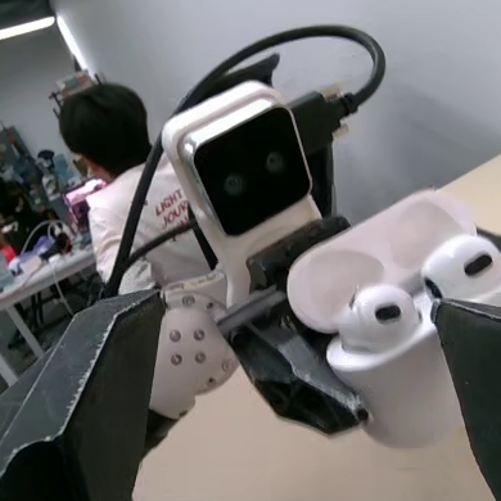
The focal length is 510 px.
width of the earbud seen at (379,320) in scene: 1.8 centimetres
